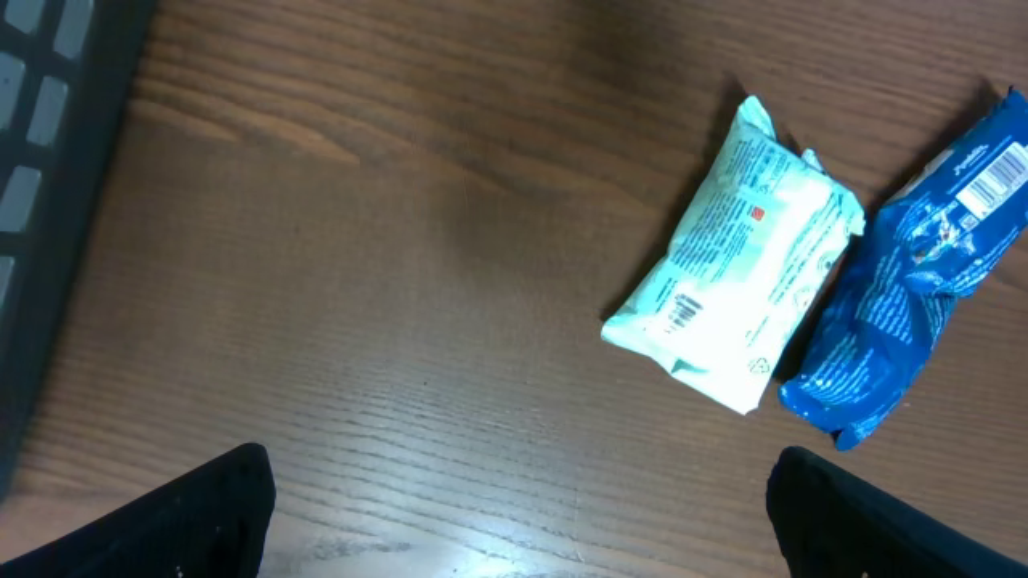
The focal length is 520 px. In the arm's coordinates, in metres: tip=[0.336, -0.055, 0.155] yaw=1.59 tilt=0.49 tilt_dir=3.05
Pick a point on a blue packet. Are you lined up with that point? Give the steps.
Blue packet: at (951, 222)
Spot straight below the gripper: (495, 368)
Gap right in the picture: about 0.212 m
Gap up in the picture: about 0.072 m
Picture right, in the arm's axes = (cos(yaw), sin(yaw)) = (cos(1.59), sin(1.59)) = (-0.019, 1.000)
Picture up, in the arm's axes = (-sin(yaw), cos(yaw)) = (-1.000, -0.019)
Move = gap right * picture right + gap up * picture up = 0.212 * (-0.019, 1.000) + 0.072 * (-1.000, -0.019) = (-0.076, 0.211) m
Target = tip + move = (0.336, -0.055) + (-0.076, 0.211) = (0.260, 0.156) m
Distance to move = sqrt((-0.076)^2 + 0.211^2) = 0.224 m
Lined up (within 0.02 m)? 0.224 >= 0.02, so no
